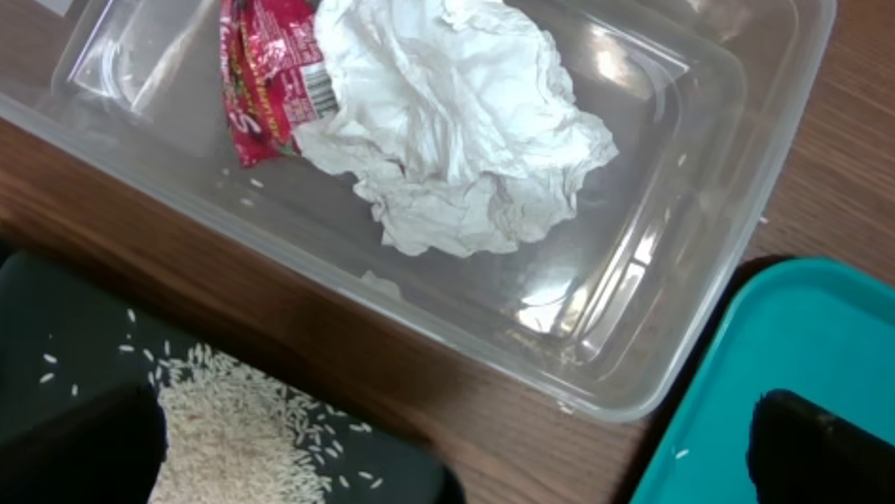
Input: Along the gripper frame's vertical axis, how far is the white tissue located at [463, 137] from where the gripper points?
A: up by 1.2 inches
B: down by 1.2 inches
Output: B
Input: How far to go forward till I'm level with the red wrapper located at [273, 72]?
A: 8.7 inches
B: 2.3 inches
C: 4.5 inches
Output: A
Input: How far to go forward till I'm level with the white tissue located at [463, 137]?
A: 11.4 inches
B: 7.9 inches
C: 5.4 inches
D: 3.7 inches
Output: B
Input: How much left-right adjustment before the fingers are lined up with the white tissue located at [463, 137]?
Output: right by 0.1 inches
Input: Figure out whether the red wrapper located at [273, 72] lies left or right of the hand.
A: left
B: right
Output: A
